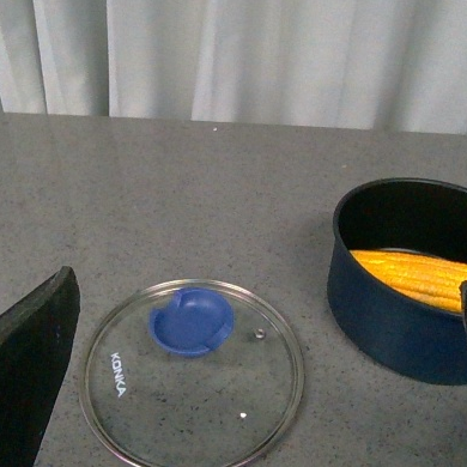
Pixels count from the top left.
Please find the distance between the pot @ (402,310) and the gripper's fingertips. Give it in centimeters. 25.5 centimeters
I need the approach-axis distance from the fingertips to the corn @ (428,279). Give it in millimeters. 208 millimeters
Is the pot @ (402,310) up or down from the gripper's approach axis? down
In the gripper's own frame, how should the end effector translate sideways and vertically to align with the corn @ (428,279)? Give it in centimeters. right 15.2 centimeters; down 17.9 centimeters
